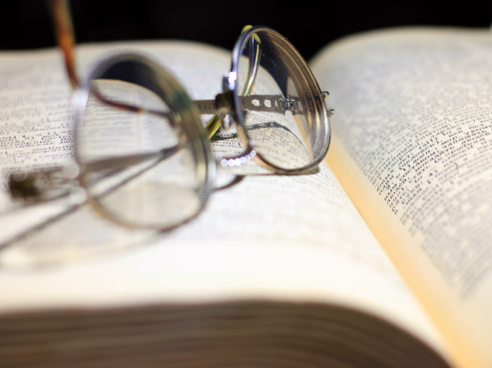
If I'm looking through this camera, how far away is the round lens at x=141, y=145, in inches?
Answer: about 8.9 in
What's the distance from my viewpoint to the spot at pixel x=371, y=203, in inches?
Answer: about 9.6 in
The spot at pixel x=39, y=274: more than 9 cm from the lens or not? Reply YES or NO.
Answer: YES
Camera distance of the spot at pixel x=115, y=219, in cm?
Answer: about 20.1 cm
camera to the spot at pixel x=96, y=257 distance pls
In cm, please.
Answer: about 19.0 cm
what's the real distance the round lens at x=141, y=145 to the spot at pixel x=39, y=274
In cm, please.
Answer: about 5.4 cm
